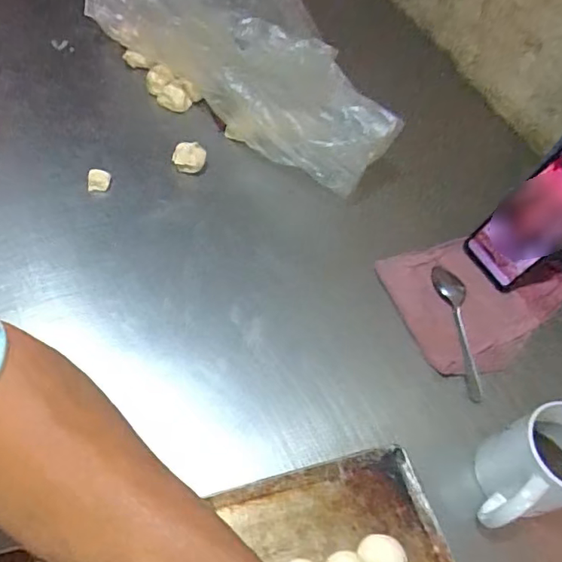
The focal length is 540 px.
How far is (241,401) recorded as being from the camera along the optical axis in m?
0.554

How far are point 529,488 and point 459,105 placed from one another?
635mm

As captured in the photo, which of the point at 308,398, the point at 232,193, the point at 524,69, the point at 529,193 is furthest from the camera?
the point at 524,69

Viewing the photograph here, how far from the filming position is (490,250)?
674mm

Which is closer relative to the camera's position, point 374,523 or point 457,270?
point 374,523

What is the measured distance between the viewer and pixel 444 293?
646mm

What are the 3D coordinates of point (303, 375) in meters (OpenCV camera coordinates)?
(0.023, 0.102, 0.580)

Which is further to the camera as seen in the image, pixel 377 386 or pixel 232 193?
pixel 232 193

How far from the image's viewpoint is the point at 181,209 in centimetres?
67.2

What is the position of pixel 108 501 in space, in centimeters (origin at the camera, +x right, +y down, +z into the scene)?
(-9.4, 12.0, 28.0)

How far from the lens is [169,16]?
2.420 ft

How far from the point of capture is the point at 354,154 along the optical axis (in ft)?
2.194

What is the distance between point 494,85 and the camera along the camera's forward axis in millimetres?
871

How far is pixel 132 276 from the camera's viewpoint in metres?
0.611

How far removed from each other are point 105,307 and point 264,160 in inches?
11.39

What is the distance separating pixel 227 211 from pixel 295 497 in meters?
0.348

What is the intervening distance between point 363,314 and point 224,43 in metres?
0.386

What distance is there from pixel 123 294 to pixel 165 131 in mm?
272

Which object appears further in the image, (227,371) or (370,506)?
(227,371)

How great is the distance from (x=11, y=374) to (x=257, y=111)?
0.508 m

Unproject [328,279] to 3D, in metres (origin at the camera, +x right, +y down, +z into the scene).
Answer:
(0.055, -0.001, 0.642)

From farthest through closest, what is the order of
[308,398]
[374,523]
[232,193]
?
1. [232,193]
2. [308,398]
3. [374,523]

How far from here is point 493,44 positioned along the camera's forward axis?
2.822 feet
